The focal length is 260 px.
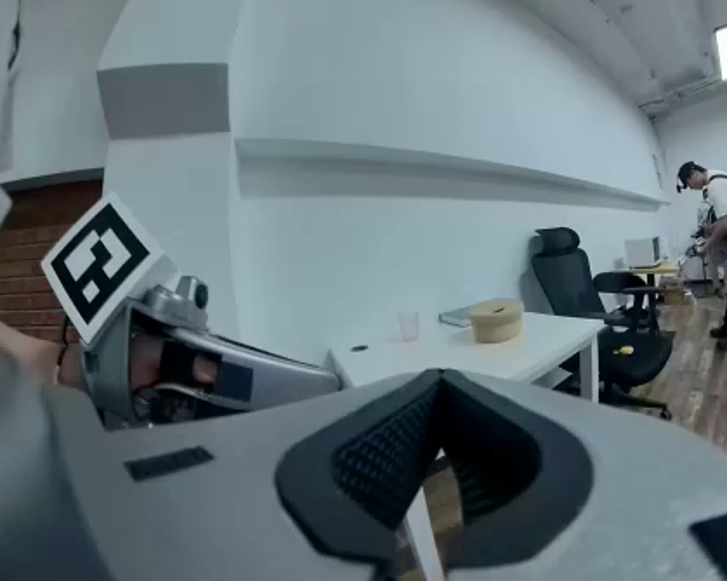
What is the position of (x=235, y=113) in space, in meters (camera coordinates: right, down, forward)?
(-0.452, -0.542, 0.735)

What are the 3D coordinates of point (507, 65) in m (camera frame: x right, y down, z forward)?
(0.820, -1.405, 1.077)

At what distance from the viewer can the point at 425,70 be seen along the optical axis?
3.011 feet

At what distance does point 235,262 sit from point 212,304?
0.145 metres

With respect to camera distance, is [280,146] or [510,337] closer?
[510,337]

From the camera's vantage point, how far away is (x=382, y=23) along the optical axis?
0.841m

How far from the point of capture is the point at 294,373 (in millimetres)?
142

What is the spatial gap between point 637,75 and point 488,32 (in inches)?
119.04

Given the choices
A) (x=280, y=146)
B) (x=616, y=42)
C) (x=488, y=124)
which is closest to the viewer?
(x=280, y=146)

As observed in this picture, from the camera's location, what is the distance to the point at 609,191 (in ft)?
5.280

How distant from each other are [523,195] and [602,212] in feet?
4.102

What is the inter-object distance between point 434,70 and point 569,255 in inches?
53.02

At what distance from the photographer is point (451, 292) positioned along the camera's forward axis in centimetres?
118.6

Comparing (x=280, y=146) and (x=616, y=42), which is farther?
(x=616, y=42)

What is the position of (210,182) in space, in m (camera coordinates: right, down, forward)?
(-0.464, -0.292, 0.719)

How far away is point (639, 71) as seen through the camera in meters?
1.372

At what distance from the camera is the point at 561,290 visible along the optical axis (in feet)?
3.924

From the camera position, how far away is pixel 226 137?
0.717 metres

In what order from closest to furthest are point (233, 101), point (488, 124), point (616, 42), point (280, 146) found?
1. point (233, 101)
2. point (280, 146)
3. point (488, 124)
4. point (616, 42)

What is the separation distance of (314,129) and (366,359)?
791mm

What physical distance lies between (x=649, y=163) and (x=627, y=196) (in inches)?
51.09

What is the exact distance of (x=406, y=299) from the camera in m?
1.122

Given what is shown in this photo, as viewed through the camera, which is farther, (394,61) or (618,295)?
(618,295)
